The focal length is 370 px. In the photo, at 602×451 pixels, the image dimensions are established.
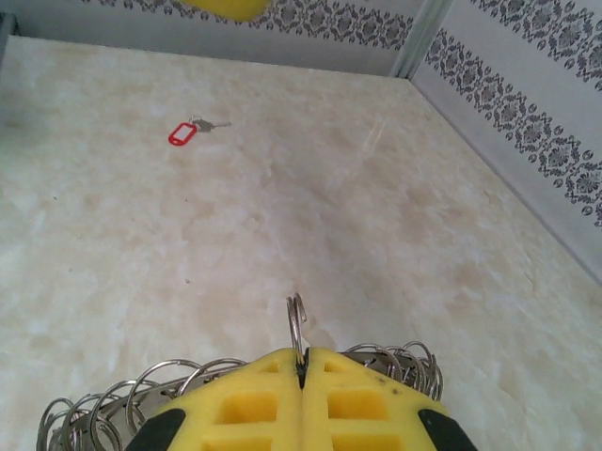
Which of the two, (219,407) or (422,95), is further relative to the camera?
(422,95)

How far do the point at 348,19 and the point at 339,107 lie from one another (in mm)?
226

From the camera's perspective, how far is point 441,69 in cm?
76.5

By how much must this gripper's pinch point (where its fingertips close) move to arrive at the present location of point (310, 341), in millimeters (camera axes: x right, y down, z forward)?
(8, 65, 236)

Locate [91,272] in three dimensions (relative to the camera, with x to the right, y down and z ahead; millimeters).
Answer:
(-179, 37, 314)

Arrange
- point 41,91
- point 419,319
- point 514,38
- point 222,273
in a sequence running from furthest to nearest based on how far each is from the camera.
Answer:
1. point 514,38
2. point 41,91
3. point 419,319
4. point 222,273

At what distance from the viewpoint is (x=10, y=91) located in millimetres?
434

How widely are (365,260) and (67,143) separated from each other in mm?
354

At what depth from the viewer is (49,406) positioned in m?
0.244

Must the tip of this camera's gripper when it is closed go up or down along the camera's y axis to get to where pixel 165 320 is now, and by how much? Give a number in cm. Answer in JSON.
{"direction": "down", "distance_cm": 4.0}

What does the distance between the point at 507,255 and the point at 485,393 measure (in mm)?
215

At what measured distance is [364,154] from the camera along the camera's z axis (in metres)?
0.555

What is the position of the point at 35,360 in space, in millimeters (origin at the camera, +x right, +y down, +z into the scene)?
(-189, 93, 260)

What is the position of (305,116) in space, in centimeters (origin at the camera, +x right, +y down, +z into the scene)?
(0.6, -17.6, 57.8)

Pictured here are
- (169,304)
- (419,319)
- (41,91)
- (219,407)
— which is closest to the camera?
(219,407)

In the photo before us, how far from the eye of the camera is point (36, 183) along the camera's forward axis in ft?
1.174

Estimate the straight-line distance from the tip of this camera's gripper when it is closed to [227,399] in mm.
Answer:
28

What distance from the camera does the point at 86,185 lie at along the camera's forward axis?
373mm

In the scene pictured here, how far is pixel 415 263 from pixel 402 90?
462mm

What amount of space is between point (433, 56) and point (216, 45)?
451 millimetres

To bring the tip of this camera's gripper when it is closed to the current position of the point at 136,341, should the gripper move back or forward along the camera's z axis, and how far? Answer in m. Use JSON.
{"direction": "forward", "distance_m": 0.194}

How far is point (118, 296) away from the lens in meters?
0.307

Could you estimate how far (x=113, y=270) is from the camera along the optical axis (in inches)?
12.66

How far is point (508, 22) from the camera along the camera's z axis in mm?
631

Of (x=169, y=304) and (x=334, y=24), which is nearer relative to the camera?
(x=169, y=304)

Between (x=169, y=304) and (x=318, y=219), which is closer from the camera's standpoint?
(x=169, y=304)

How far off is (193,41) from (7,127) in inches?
14.27
